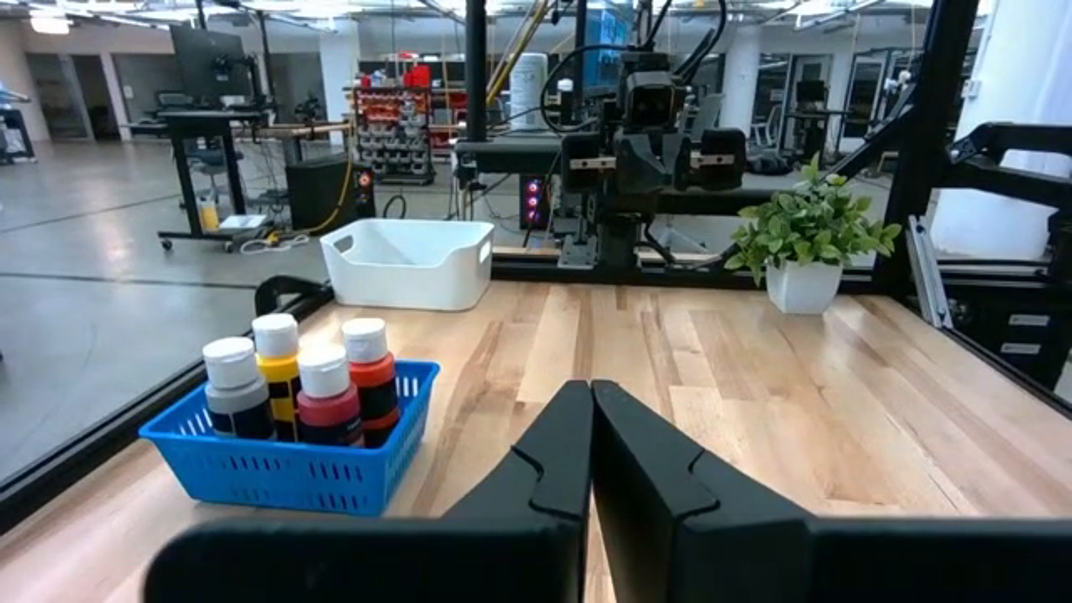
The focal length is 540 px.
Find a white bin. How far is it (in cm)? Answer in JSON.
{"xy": [392, 267], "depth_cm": 63.9}
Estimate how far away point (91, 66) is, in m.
4.649
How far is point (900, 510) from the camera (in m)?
0.337
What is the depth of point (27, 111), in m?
4.683
